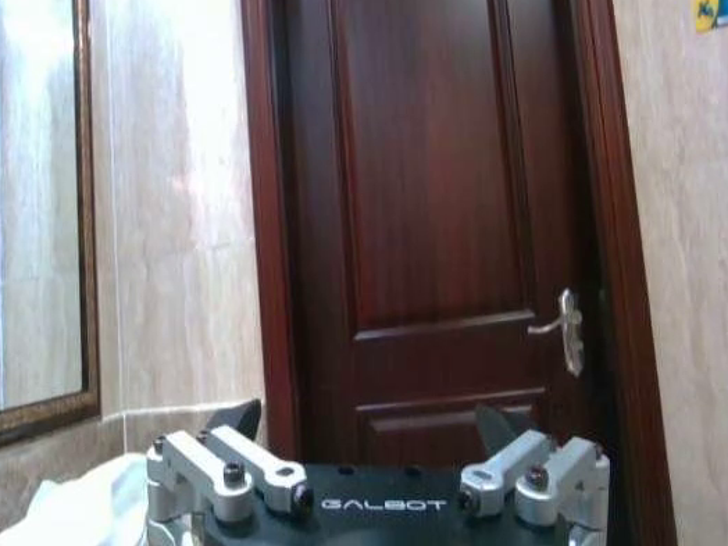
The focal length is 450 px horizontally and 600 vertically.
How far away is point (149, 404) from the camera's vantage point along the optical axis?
110.1 centimetres

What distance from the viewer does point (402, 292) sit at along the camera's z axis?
3.656 ft

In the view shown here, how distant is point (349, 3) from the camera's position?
1.172 metres

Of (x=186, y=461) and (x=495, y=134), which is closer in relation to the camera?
(x=186, y=461)

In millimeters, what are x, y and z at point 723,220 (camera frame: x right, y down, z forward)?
(709, -79, 921)

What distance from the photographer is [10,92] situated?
121.1cm

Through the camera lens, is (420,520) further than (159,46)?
No

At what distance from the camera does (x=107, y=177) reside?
113.1 centimetres

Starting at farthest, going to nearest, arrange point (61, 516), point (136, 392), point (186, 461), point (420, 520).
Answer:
point (136, 392) → point (61, 516) → point (186, 461) → point (420, 520)

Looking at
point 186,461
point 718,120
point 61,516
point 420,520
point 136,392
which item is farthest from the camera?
point 136,392

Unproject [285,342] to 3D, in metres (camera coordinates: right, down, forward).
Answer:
(-0.184, 0.119, 1.040)

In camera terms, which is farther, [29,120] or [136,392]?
[29,120]

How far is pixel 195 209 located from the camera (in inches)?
43.93

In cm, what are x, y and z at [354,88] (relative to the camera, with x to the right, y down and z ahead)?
(-2.6, -35.7, 115.8)

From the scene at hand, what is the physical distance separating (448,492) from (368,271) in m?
1.001

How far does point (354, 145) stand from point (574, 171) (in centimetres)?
51.9

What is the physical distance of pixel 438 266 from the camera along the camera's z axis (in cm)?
110.4

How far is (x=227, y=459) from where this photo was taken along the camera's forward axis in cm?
14.0

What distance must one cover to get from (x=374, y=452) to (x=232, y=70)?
800 millimetres

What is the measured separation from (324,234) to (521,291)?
1.594 feet

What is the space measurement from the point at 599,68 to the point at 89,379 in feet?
3.995

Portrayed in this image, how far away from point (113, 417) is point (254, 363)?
0.360 m

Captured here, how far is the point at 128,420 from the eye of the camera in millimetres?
1093
